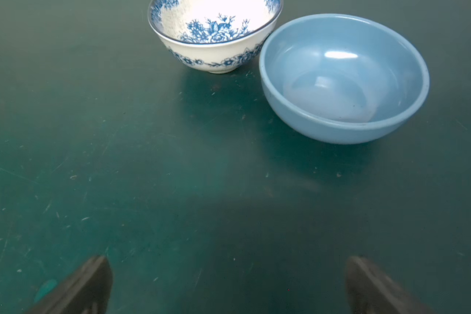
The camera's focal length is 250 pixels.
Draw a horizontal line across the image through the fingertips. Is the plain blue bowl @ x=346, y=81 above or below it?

The plain blue bowl @ x=346, y=81 appears above the fingertips in the image.

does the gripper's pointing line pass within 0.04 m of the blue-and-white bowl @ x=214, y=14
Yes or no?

no

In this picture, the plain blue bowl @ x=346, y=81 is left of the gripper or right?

Looks like right.

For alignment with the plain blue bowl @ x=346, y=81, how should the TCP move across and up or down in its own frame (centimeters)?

It's 11.3 cm right and 2.2 cm up in the gripper's frame.

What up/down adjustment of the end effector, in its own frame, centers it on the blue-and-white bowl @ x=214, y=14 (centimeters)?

Go 7.3 cm up.

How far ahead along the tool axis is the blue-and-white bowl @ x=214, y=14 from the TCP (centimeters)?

22.9 cm or so.

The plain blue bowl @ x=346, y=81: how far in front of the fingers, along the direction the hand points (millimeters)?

Roughly 164 mm.

